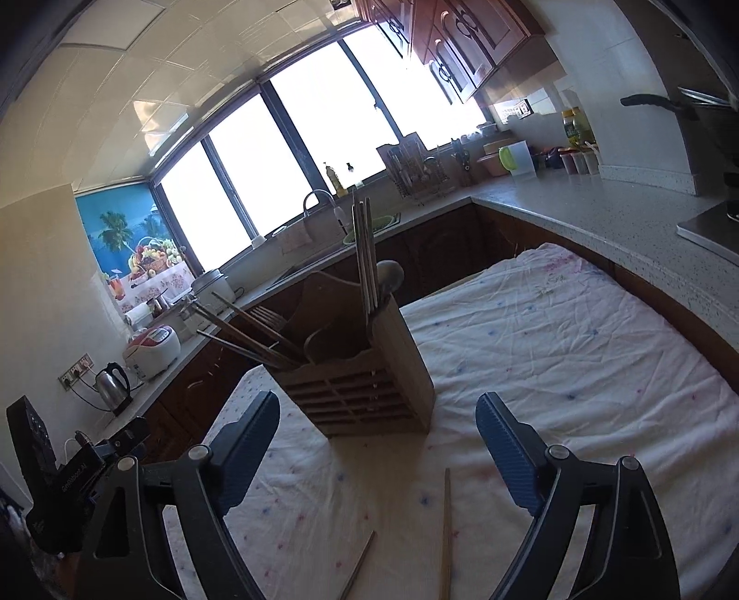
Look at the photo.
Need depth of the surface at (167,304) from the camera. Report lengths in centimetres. That's 163.7 centimetres.
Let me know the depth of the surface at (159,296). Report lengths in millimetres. About 1593 millimetres.
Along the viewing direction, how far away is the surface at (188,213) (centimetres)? 198.1 centimetres.
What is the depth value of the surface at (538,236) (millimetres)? Close to 585 millimetres.
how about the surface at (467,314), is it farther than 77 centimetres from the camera no
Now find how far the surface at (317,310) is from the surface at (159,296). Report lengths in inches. Approximately 77.1 inches.
